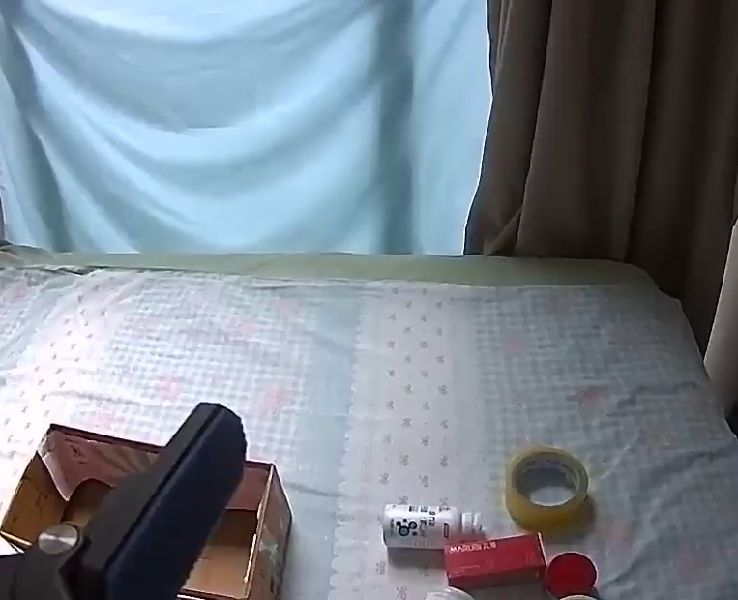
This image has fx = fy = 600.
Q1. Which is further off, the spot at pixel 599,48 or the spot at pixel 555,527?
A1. The spot at pixel 599,48 is more distant.

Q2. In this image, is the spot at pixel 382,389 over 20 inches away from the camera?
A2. yes

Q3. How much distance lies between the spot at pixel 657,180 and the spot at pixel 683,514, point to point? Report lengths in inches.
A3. approx 23.9 inches

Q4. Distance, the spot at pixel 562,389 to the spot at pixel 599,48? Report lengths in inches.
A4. 20.5 inches or so.

